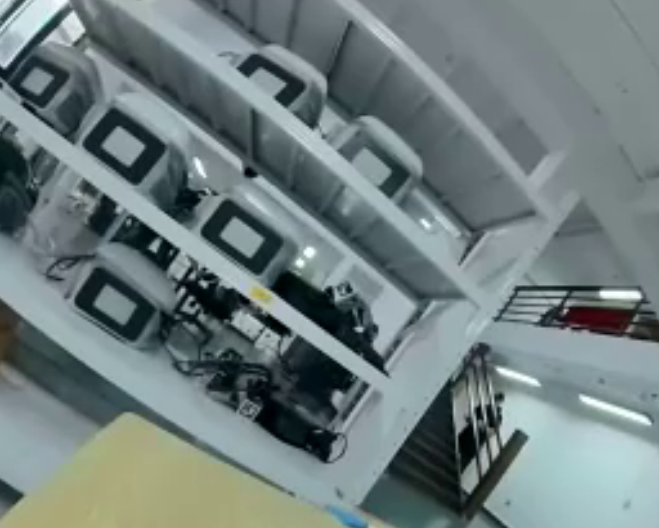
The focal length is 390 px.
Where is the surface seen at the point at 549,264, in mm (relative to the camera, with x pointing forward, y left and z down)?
(5657, -3356, -195)

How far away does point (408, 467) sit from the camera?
3.769 m

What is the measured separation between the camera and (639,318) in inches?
150.50

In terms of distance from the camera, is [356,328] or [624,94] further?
[624,94]

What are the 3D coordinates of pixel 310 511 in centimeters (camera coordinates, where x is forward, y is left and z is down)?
(61.4, 5.7, 42.8)

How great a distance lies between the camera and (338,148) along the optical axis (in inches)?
52.41

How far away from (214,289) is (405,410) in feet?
12.381

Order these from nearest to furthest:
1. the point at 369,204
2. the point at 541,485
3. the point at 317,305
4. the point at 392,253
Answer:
the point at 369,204 → the point at 317,305 → the point at 392,253 → the point at 541,485

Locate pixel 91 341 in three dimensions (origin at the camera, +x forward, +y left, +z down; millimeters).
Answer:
(1113, 689, 171)

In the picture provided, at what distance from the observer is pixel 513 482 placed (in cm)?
449.6

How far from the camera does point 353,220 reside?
1.573m

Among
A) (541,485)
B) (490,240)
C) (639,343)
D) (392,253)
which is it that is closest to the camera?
(392,253)

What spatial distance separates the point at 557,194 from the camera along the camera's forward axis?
1.860 meters

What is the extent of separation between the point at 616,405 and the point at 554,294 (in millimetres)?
2218

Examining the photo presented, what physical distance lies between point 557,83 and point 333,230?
4.604 feet

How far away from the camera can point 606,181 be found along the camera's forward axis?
1.927 m

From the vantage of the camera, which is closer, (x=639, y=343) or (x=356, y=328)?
(x=356, y=328)

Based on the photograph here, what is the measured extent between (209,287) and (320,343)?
369.3 cm

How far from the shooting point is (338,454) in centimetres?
143.8

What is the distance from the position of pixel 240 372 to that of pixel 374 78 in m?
1.149

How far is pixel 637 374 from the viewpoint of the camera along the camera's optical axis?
120.52 inches

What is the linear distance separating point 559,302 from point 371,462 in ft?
17.273
